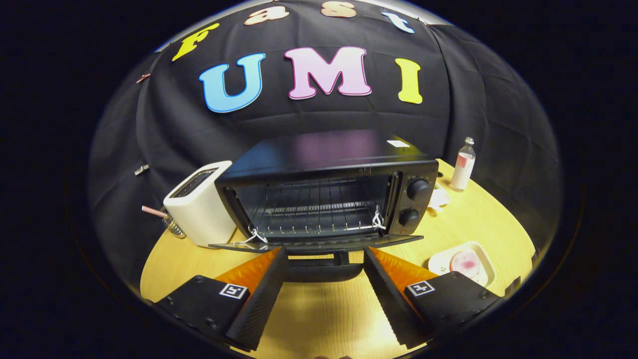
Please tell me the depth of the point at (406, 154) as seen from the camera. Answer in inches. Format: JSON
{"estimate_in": 8.4}
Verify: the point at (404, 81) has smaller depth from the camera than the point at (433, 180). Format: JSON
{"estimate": false}
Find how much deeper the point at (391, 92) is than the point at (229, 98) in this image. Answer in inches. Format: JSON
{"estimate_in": 3.7}
